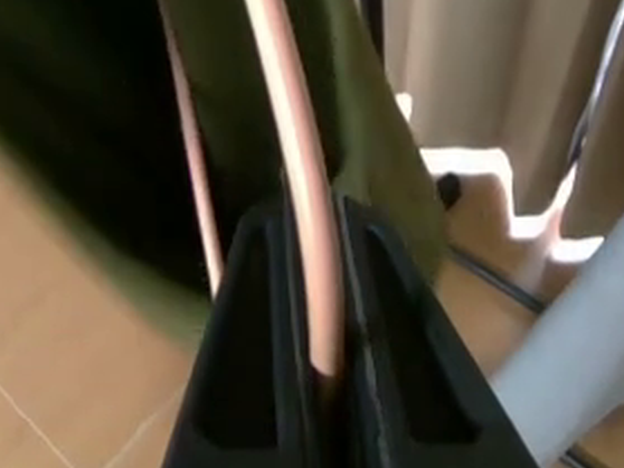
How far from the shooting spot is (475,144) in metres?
1.166

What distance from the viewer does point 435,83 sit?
110.4 cm

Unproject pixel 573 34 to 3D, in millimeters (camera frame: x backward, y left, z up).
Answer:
(-877, -305, 232)

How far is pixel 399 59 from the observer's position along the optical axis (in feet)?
3.690

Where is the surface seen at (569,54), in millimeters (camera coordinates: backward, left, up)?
(-905, -309, 215)

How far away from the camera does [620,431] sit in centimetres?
98.2

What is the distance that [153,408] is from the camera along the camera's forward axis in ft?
3.526

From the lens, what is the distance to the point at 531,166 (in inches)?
44.25

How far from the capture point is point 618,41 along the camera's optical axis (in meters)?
0.870

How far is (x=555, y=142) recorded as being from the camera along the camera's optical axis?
3.492 feet

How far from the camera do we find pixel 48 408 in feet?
3.607
